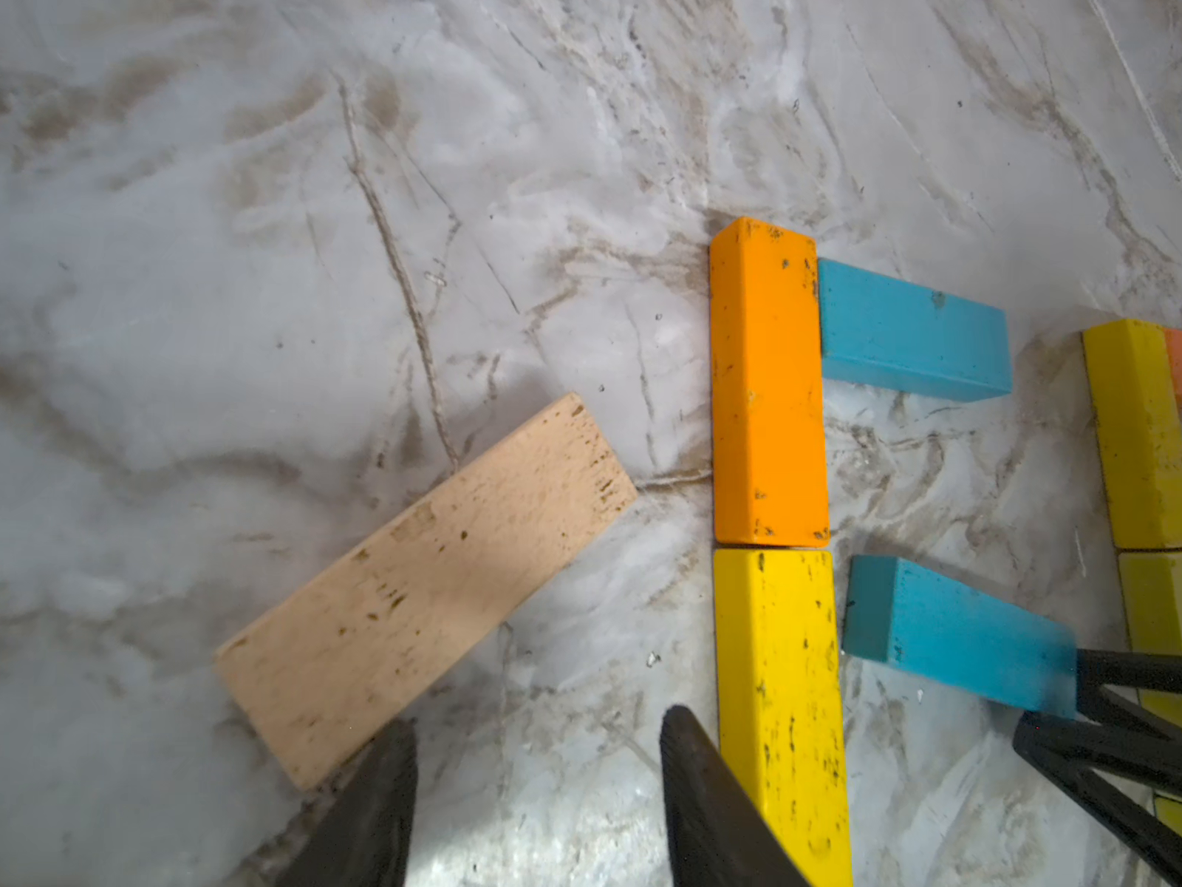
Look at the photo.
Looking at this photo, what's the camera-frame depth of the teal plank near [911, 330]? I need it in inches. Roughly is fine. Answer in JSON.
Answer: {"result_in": 6}
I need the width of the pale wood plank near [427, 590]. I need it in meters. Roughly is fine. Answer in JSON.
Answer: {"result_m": 0.03}
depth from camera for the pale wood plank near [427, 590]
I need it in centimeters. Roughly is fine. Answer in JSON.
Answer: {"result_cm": 10}
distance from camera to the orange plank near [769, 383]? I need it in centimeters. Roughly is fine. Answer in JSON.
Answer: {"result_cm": 14}
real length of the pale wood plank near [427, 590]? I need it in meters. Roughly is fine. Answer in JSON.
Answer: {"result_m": 0.09}
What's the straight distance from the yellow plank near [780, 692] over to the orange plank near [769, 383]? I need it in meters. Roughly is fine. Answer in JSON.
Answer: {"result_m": 0.08}
